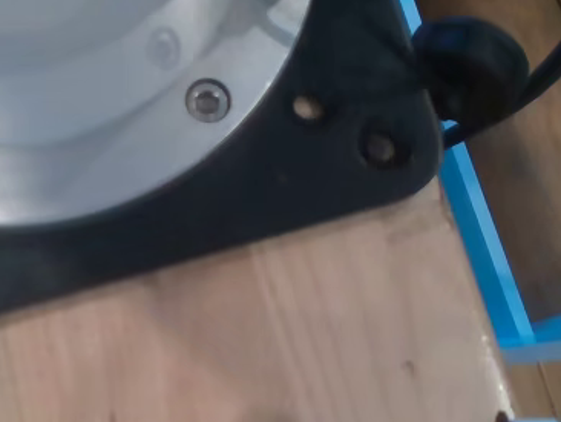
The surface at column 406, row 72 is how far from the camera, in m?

Maybe 0.195 metres.

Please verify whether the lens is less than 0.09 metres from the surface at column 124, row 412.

No

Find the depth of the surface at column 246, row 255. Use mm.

190 millimetres or so.

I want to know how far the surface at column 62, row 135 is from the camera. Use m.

0.135 metres.

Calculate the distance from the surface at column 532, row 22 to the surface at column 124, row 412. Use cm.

105.0 centimetres

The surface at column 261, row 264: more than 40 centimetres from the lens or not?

No

